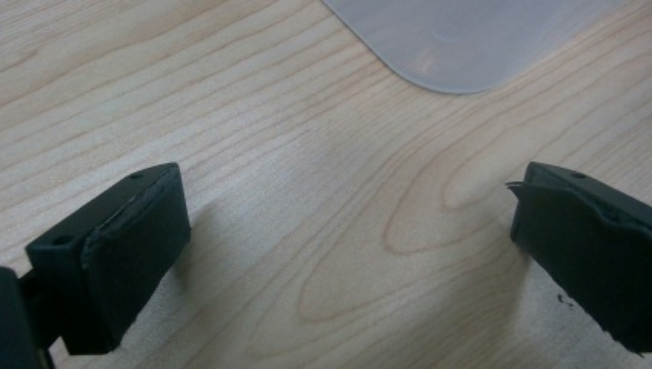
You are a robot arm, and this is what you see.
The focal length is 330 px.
measured distance the box at x=462, y=39 to point x=459, y=169 (cm): 5.4
measured distance point x=400, y=266 to point x=140, y=134 (cm): 9.2
measured distance point x=555, y=319 to point x=517, y=352 (cm): 1.5
measured distance point x=165, y=191 to point x=326, y=120 (cm): 5.7
depth at point x=140, y=134 (cm): 10.9
